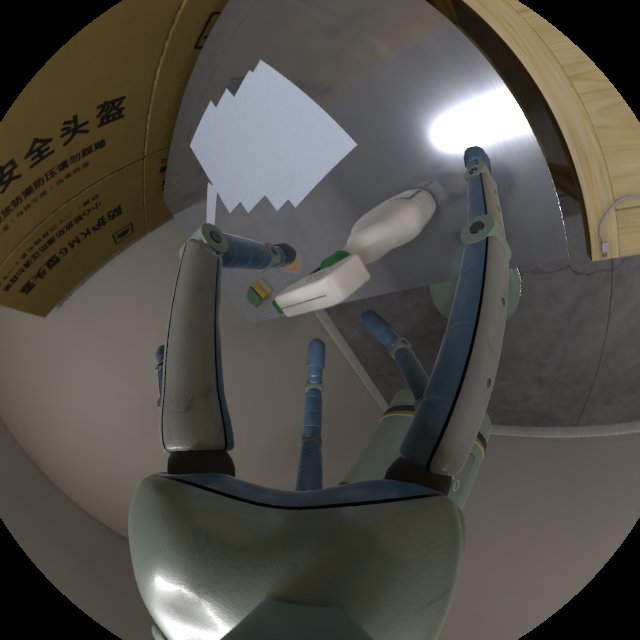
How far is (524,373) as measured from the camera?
1077 millimetres

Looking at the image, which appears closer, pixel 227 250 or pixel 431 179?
pixel 227 250

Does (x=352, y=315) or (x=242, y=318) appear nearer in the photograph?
(x=242, y=318)

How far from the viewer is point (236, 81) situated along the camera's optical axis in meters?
0.275

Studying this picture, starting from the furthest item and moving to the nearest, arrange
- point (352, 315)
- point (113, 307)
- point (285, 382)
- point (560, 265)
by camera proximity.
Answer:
1. point (352, 315)
2. point (285, 382)
3. point (113, 307)
4. point (560, 265)

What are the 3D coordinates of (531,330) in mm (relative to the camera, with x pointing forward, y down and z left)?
(908, 61, -1227)

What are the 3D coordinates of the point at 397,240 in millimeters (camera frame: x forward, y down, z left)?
(230, -88, -86)

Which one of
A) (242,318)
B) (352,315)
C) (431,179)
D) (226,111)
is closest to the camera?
(431,179)

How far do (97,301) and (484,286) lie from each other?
5.548ft

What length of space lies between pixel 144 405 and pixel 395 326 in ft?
6.031

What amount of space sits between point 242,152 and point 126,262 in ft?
4.113

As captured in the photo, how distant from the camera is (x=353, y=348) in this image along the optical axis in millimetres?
2156

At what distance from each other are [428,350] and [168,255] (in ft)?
6.508

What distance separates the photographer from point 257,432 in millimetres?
1532

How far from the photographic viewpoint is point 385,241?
22.3cm

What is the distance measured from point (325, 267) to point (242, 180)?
47.7 cm

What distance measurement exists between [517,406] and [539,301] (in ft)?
3.376

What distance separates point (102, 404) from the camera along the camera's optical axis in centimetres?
87.9

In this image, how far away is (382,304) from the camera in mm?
1566

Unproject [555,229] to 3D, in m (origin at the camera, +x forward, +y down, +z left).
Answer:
(0.177, -0.129, -0.336)

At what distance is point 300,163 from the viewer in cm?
37.3

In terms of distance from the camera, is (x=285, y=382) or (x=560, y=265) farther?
(x=285, y=382)

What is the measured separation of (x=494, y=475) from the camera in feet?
3.856
